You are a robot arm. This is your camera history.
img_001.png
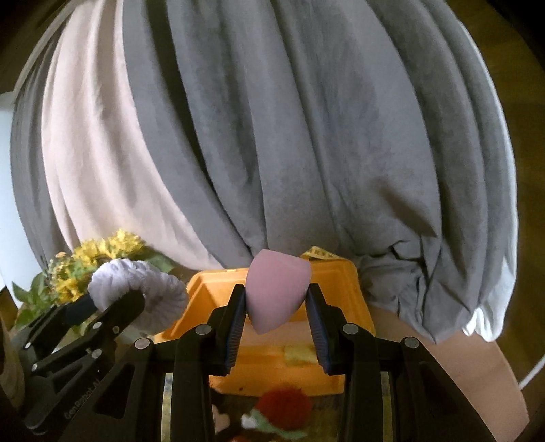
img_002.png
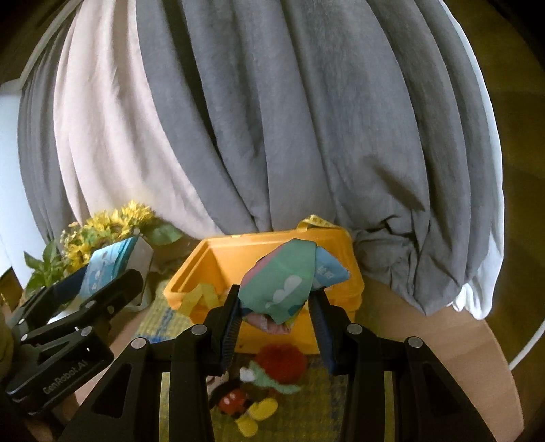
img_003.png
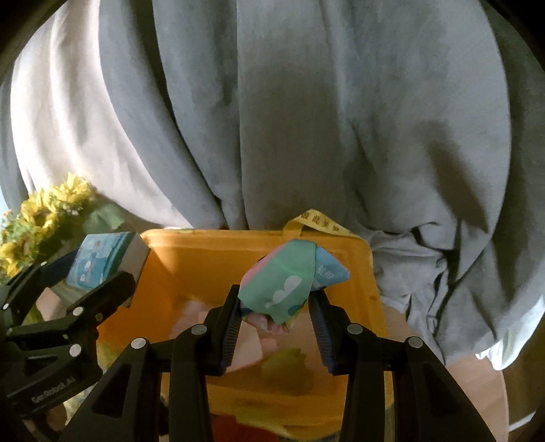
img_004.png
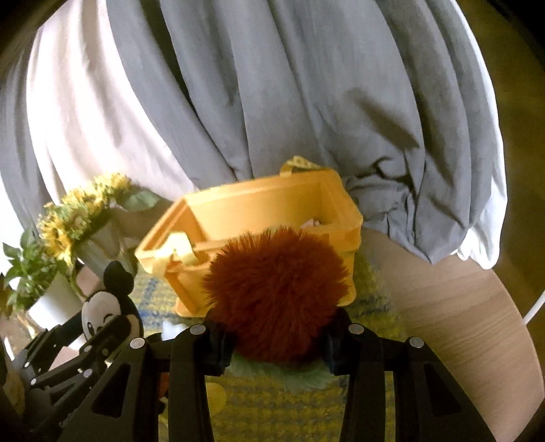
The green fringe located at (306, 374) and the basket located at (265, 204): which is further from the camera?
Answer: basket
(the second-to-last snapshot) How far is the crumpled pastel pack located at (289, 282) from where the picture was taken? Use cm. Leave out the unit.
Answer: 9.4
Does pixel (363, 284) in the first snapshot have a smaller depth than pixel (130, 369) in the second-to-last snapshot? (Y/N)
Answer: N
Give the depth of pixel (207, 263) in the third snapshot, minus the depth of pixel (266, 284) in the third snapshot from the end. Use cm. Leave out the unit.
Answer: 16.6
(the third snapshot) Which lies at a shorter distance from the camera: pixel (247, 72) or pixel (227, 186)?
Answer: pixel (247, 72)
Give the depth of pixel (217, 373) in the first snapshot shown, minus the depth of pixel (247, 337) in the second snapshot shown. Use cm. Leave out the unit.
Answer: -25.3
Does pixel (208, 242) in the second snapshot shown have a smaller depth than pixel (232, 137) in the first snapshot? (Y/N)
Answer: N
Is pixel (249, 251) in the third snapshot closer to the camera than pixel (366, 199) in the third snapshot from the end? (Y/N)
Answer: Y
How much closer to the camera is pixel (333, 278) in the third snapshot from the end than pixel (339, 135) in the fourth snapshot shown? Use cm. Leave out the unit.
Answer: 26.2
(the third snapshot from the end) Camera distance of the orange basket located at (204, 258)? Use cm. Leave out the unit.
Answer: 39.8
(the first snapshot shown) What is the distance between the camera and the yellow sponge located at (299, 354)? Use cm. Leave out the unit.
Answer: 18.9
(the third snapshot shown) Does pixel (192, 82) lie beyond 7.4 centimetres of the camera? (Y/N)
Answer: Y
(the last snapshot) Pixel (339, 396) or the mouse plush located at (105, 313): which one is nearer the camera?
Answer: mouse plush located at (105, 313)
